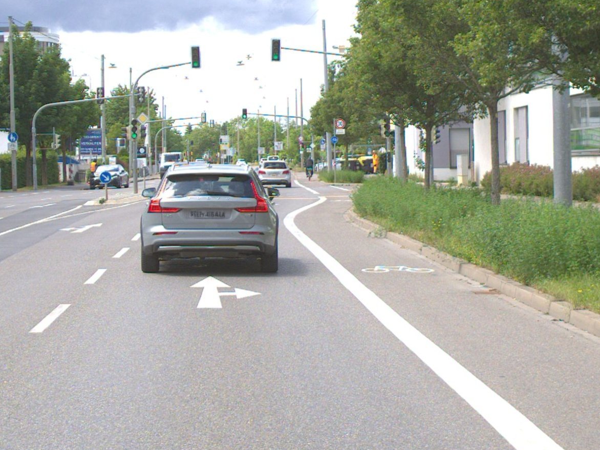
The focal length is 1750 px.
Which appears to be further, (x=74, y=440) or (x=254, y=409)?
(x=254, y=409)

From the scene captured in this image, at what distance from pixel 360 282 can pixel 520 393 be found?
9515mm

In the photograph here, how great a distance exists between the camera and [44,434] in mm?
9632

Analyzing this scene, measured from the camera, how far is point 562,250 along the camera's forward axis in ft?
65.9

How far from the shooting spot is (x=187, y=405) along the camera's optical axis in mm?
10606

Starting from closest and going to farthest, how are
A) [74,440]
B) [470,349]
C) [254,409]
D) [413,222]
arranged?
[74,440] → [254,409] → [470,349] → [413,222]

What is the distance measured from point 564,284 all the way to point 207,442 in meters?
9.56

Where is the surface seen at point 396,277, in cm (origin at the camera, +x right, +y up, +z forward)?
(119, -64, 2175)

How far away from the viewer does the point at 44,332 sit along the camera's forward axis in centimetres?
1492

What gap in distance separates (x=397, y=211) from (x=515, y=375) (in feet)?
86.3

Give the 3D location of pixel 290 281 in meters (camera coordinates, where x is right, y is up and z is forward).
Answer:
(-0.12, -0.67, 20.89)

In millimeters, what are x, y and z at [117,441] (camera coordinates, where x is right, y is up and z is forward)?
(-968, -1143, 9306)

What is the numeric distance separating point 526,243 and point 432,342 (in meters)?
5.76

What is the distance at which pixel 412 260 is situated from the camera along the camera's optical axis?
2478 centimetres

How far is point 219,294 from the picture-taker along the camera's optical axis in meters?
18.7

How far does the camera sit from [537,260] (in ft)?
64.9

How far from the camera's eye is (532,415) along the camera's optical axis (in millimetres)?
10304

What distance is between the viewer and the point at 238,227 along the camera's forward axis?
73.3ft

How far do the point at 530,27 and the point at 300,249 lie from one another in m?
6.59

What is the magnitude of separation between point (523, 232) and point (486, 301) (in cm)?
197

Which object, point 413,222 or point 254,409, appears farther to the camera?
point 413,222

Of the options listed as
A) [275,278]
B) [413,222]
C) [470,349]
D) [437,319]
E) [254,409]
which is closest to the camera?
[254,409]

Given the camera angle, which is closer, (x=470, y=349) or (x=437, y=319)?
(x=470, y=349)
